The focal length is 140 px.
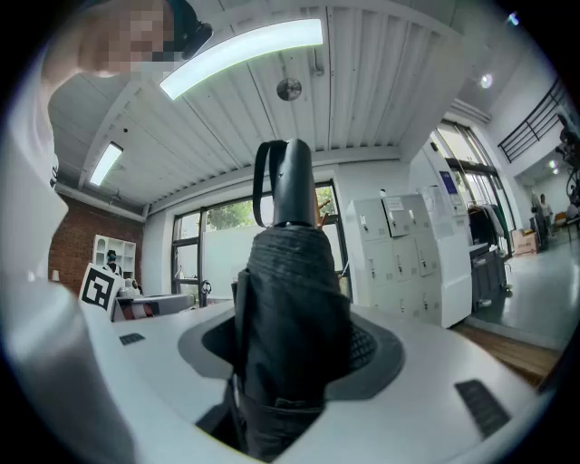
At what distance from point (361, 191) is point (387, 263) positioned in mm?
1140

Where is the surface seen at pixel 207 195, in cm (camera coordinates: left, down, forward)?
(158.6, -69.1, 230.2)

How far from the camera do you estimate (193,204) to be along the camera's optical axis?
7.949 feet

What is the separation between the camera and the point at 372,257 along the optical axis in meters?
1.200

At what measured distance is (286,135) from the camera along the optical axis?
64.98 inches

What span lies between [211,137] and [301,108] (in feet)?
3.951

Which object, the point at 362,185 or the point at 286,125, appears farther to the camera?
the point at 362,185

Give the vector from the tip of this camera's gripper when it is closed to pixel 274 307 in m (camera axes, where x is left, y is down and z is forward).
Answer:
(0.001, -0.017, -0.048)

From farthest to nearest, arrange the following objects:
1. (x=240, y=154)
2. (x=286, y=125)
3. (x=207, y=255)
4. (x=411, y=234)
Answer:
(x=207, y=255) > (x=240, y=154) > (x=286, y=125) > (x=411, y=234)

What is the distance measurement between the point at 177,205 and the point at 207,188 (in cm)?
100.4

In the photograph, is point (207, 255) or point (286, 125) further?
point (207, 255)

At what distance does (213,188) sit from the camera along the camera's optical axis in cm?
220.3

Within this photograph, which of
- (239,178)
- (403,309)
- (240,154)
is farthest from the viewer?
(239,178)

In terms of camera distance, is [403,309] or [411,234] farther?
[411,234]

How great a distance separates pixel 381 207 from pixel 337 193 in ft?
2.757

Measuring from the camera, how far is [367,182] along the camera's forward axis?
6.127 feet

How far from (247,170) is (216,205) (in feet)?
3.457

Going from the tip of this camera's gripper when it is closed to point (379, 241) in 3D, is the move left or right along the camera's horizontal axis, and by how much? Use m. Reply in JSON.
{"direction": "right", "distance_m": 0.885}

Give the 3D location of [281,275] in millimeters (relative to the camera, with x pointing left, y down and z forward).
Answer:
(5, 21, 63)

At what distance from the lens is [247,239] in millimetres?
2296

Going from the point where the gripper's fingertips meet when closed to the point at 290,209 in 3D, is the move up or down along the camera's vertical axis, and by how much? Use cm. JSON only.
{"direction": "up", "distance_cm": 6.8}

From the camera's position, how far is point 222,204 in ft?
8.345

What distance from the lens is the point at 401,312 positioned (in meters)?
1.027

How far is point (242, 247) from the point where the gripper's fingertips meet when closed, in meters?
2.340

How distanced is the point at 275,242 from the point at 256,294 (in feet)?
0.097

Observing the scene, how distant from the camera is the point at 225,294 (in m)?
2.162

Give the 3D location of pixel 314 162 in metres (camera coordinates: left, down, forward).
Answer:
(-0.367, -1.062, 1.949)
